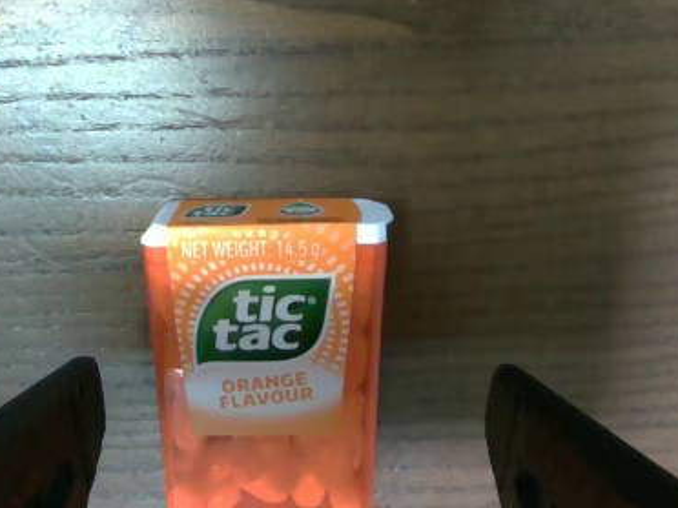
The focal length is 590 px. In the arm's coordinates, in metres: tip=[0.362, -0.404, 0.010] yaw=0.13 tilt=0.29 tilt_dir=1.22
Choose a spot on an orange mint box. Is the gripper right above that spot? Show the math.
Orange mint box: at (265, 268)
Where the gripper would land: (284, 400)
Gap right in the picture: about -0.003 m
Gap up in the picture: about 0.024 m
Picture right, in the arm's axes = (cos(yaw), sin(yaw)) = (cos(0.13), sin(0.13)) = (0.992, 0.130)
Picture up, in the arm's axes = (-sin(yaw), cos(yaw)) = (-0.130, 0.992)
Move = gap right * picture right + gap up * picture up = -0.003 * (0.992, 0.130) + 0.024 * (-0.130, 0.992) = (-0.006, 0.023) m
New position = tip + move = (0.362, -0.404) + (-0.006, 0.023) = (0.356, -0.381) m
Length of the move = sqrt((-0.006)^2 + 0.023^2) = 0.024 m
Lined up (within 0.02 m)? 0.024 >= 0.02, so no
